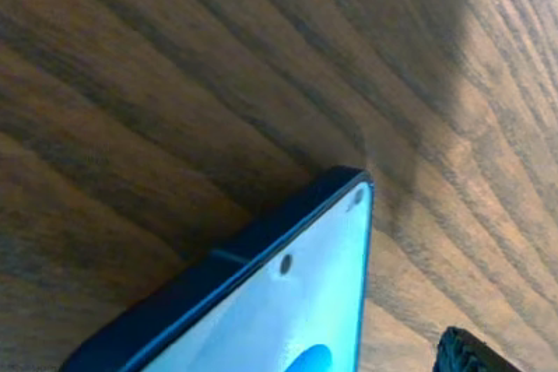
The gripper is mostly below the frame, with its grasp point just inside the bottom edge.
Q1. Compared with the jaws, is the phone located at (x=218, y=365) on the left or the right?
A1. Left, as far as I can tell.

